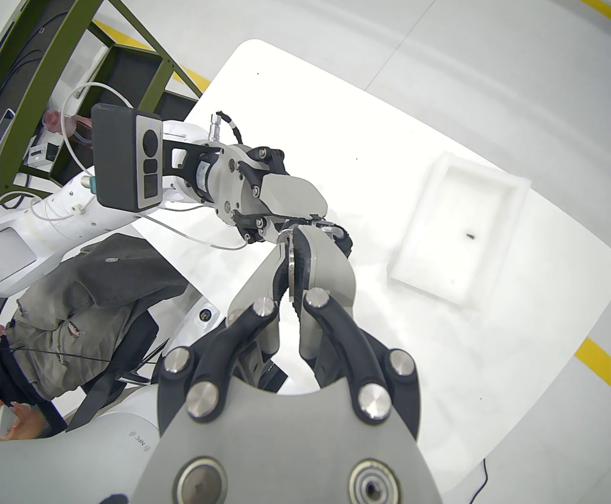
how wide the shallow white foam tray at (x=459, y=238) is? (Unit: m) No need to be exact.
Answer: About 0.17 m.
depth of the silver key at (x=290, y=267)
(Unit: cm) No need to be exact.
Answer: About 11 cm.
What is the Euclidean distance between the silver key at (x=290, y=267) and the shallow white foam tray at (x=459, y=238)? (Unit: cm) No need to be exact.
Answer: About 44 cm.
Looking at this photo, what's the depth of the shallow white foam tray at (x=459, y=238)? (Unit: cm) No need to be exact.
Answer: About 42 cm.
